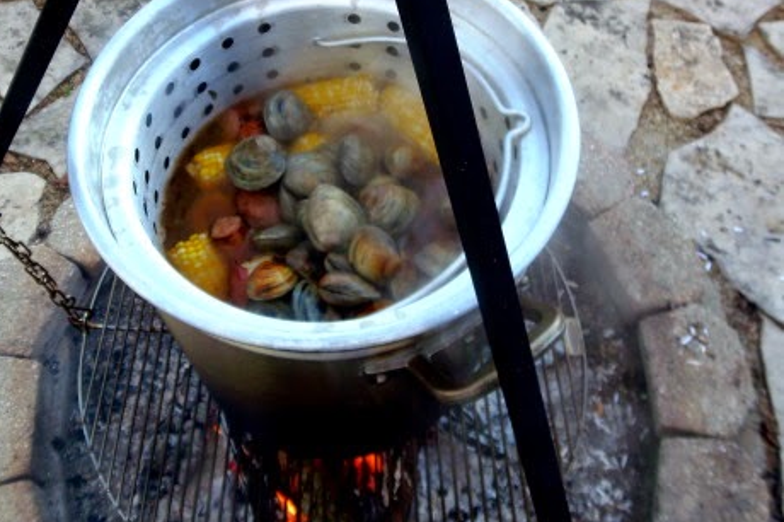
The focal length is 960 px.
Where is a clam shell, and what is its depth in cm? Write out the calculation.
Pixel: (331, 217)
Edge pixels: (331, 185), (333, 249)
Apparent size = √((333 - 331)² + (249 - 185)²) = 64 px
Real size ≈ 4.8 cm
Distance from the camera = focal length × real size / apparent size = 960 × 4.8 / 64 = 72.0 cm
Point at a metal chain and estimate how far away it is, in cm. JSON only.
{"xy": [36, 272], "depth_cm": 89.1}
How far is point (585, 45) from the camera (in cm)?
118.8
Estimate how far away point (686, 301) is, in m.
0.918
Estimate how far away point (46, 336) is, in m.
0.936
